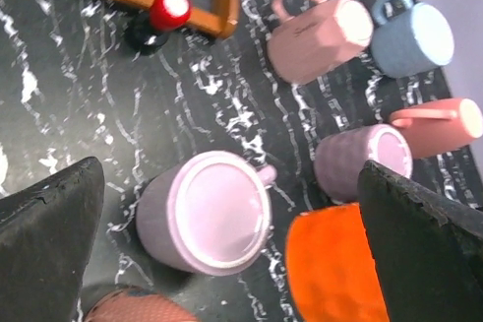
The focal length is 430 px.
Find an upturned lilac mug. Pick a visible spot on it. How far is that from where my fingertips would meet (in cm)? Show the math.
Where the fingertips would meet: at (229, 166), depth ≈ 14.9 cm
Upturned lilac mug: at (206, 213), depth ≈ 34.3 cm
Ahead = object depth - fingertip depth = 34.3 - 14.9 = 19.4 cm
Right of the fingertips ≈ -2.2 cm
Down from the fingertips ≈ 6.1 cm
Total distance = sqrt(ahead^2 + right^2 + down^2) = sqrt(19.4^2 + (-2.2)^2 + 6.1^2) = 20.5 cm
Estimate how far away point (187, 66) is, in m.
0.47
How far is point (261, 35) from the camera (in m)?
0.55
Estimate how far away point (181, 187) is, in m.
0.34
